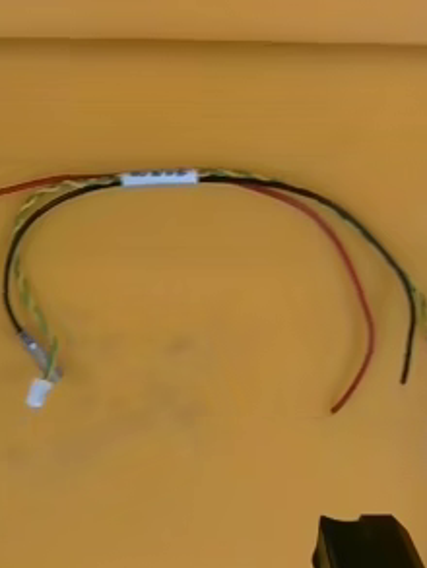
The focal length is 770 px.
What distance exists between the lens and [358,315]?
0.264m

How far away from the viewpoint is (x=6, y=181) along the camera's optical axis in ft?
0.781

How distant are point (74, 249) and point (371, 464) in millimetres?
134

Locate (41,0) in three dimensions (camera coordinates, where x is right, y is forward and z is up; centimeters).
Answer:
(-3.6, 15.2, 5.9)

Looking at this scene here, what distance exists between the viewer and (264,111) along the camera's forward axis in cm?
23.0

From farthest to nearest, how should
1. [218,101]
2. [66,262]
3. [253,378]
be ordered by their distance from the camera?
1. [253,378]
2. [66,262]
3. [218,101]

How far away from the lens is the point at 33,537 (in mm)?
307

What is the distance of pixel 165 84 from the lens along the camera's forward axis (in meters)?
0.225

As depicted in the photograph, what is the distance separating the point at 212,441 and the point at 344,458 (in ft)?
0.157

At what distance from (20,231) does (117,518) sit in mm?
122

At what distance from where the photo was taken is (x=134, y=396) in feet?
0.912

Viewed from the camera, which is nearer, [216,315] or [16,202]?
[16,202]

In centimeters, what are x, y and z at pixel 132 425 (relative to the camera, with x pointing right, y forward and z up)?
(-2.9, 28.4, -5.0)

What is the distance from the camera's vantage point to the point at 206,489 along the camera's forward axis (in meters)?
0.298

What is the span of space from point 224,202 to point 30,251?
6.6 centimetres

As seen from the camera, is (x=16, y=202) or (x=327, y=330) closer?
(x=16, y=202)

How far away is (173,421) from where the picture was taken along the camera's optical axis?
11.15 inches

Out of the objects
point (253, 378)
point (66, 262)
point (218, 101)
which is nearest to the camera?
point (218, 101)

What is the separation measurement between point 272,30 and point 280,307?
0.402 ft

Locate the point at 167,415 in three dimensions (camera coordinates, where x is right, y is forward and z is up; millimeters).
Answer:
(-17, 282, -46)

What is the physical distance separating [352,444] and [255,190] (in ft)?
0.343

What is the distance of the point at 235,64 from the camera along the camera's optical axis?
8.79 inches

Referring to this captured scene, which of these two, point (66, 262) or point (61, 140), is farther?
point (66, 262)
